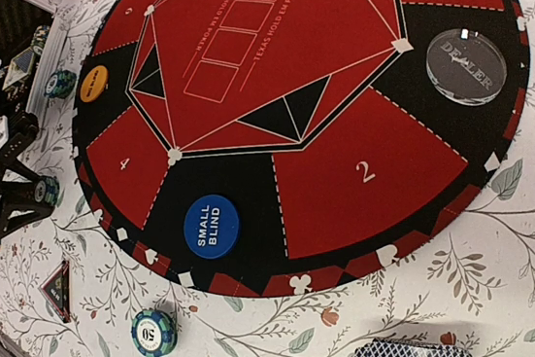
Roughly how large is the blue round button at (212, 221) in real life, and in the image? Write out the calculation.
Actual span ≈ 4.8 cm
Endpoints: (212, 195), (212, 259)
Span in the image = 259 - 195 = 64 px
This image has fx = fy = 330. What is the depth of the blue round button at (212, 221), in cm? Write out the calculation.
Distance = focal length × actual span / span in the image = 330 × 4.8 / 64 = 24.8 cm
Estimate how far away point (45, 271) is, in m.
0.343
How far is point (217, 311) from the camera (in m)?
0.242
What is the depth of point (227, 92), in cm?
26.2
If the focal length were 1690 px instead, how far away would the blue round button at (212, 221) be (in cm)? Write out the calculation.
Distance = focal length × actual span / span in the image = 1690 × 4.8 / 64 = 126.8 cm
